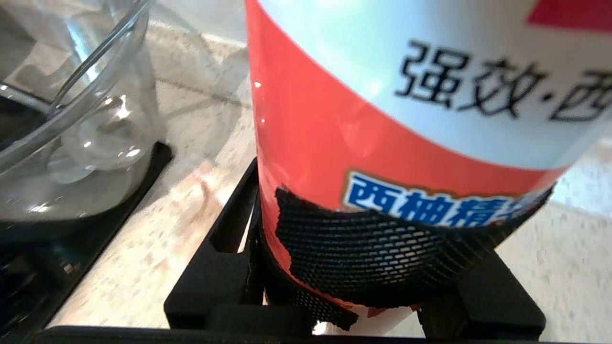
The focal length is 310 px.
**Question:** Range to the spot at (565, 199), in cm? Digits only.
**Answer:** 20.2

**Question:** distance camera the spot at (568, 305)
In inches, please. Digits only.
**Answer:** 6.7

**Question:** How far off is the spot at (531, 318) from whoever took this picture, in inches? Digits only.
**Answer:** 2.9

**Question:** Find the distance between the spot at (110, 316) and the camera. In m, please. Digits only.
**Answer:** 0.179

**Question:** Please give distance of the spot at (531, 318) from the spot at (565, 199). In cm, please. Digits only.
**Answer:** 17.4

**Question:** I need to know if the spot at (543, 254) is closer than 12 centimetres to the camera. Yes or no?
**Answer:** no

